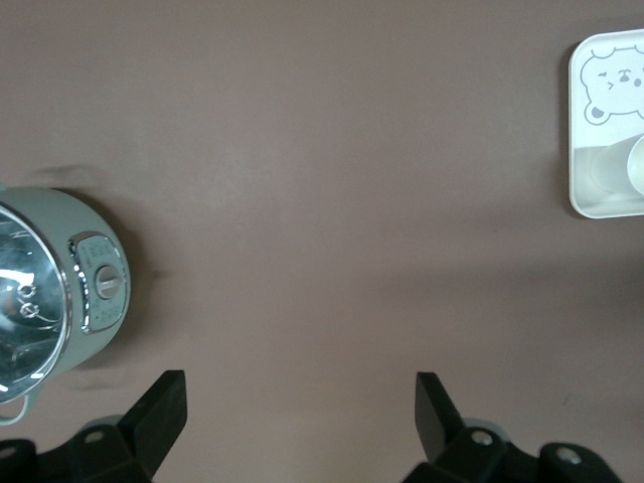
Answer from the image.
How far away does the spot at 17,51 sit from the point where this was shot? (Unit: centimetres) about 51.6 centimetres
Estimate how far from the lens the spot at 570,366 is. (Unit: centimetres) about 52.8 centimetres
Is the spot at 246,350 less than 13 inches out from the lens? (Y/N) N
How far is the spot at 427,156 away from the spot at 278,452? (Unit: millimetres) about 470 millimetres
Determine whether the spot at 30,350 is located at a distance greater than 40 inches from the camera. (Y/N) N
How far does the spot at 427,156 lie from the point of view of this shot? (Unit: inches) about 19.8 inches
